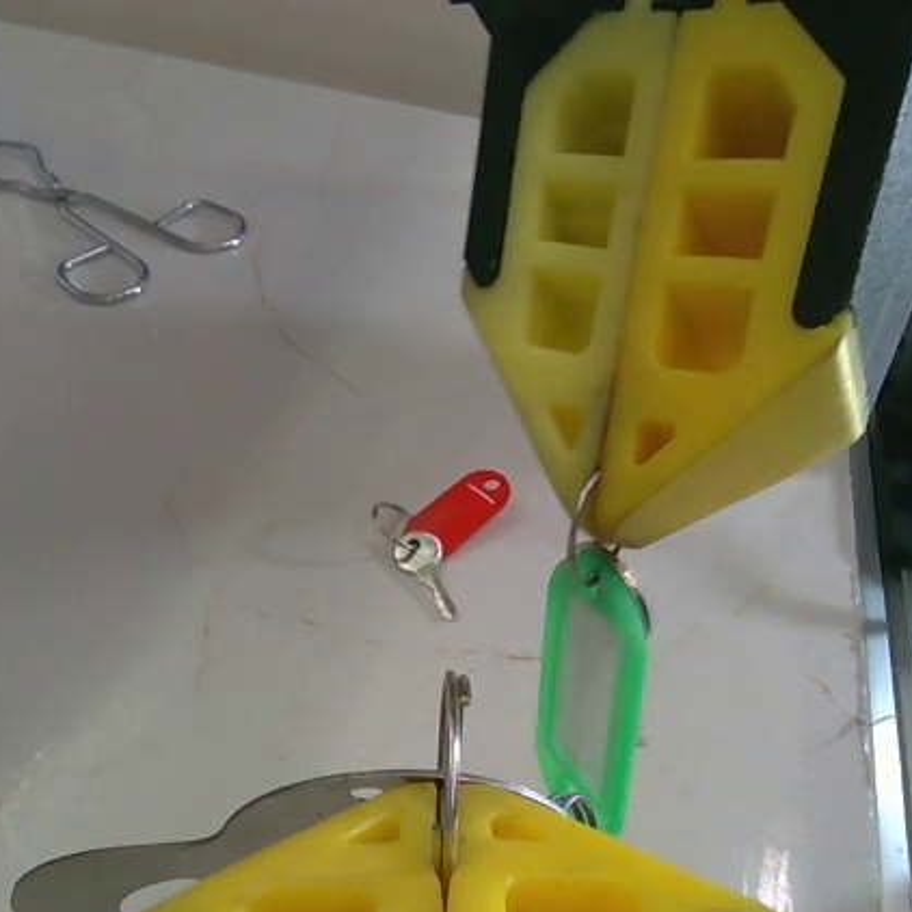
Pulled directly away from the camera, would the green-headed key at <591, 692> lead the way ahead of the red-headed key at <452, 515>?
no
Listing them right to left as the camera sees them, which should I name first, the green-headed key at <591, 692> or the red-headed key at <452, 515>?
the green-headed key
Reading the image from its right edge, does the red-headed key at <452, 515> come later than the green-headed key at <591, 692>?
yes
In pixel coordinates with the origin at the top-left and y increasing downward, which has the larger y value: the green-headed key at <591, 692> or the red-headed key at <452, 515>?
the green-headed key
